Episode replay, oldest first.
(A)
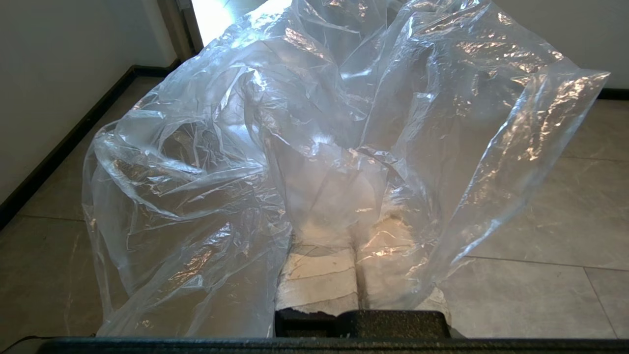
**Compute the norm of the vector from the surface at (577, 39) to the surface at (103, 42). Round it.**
About 1.72 metres.

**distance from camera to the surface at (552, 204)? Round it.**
About 0.91 metres.

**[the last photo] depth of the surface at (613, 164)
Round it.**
About 1.01 metres.

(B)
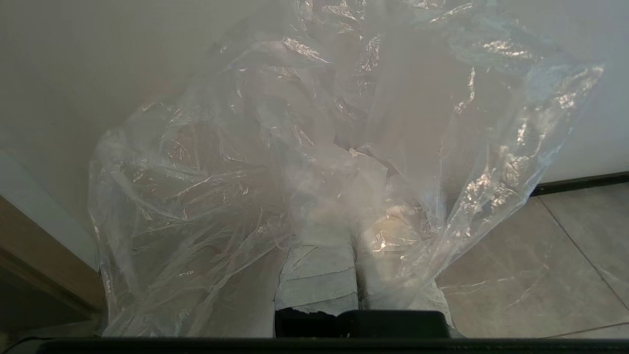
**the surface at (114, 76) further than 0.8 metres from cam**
No.

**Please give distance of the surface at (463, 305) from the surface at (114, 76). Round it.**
About 0.81 metres.

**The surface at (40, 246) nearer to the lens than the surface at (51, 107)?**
No.

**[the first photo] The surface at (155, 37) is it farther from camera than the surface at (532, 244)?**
Yes.

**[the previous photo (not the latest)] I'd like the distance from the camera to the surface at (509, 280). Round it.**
About 0.76 metres.

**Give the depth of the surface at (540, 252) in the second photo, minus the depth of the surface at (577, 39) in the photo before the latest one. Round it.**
-0.30 metres.

